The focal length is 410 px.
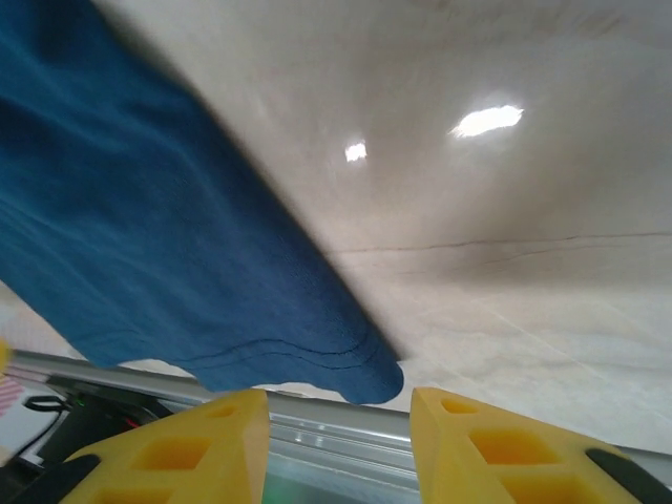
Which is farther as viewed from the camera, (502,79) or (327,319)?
(327,319)

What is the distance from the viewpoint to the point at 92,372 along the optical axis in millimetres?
370

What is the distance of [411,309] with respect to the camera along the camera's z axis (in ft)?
0.391

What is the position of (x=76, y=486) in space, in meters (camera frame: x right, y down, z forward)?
(-0.035, 0.032, 0.056)

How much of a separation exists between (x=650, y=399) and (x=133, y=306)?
17.2 cm

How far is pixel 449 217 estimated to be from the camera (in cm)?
9.0

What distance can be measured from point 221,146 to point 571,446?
0.089 meters

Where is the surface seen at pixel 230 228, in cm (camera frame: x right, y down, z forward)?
(-2.6, -0.7, 10.8)

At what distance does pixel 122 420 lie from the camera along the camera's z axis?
38.4 cm

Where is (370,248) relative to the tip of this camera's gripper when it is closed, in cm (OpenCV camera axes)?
(0.9, -3.6, 1.4)

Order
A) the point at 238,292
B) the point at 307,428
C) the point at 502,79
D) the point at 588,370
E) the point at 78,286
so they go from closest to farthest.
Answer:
the point at 502,79, the point at 588,370, the point at 238,292, the point at 78,286, the point at 307,428

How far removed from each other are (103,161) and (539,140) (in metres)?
0.102

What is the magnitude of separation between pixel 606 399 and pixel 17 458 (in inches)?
17.87

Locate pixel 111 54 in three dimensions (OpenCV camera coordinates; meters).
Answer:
(-0.046, -0.042, 0.086)

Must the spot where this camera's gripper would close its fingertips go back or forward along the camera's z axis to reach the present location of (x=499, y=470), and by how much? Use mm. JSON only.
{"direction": "back", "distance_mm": 35}

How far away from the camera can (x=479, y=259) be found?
96mm

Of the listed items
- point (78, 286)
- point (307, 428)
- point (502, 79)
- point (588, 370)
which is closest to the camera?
point (502, 79)

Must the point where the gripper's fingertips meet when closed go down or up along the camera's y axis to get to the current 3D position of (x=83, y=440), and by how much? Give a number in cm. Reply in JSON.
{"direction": "down", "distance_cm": 12.9}

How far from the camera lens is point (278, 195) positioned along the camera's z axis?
105mm

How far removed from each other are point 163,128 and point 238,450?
69 millimetres

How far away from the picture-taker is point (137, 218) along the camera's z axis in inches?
4.63

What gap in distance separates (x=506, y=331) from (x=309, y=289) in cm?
5.5

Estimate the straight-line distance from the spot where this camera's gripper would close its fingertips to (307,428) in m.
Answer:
0.166

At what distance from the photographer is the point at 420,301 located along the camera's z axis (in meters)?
0.115

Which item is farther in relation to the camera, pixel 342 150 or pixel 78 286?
pixel 78 286

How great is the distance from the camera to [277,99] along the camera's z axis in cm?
8.4

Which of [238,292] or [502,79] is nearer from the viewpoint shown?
[502,79]
